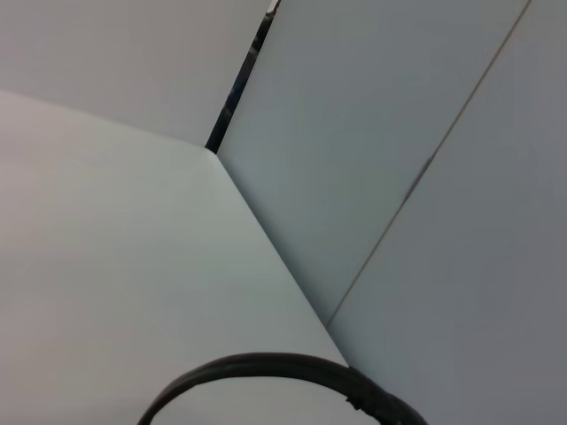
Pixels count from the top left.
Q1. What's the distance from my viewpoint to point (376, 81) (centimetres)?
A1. roughly 56.5 centimetres

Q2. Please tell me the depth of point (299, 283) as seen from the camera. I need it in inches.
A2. roughly 24.4 inches

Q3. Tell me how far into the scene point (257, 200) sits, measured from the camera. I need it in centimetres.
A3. roughly 73.0 centimetres

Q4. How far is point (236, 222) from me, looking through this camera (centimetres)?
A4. roughly 66.8 centimetres

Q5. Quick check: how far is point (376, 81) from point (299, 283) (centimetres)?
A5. roughly 24.0 centimetres

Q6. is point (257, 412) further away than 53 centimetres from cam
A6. no

